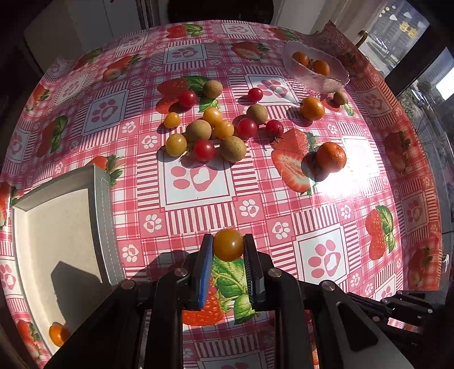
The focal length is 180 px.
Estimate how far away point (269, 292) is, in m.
0.073
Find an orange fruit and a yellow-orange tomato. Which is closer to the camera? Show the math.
Orange fruit: pixel (331, 158), depth ≈ 17.1 cm
Yellow-orange tomato: pixel (227, 242), depth ≈ 11.2 cm
Compare the depths: 11.2 < 17.1
Answer: yellow-orange tomato
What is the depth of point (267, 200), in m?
0.182
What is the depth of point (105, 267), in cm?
11.5
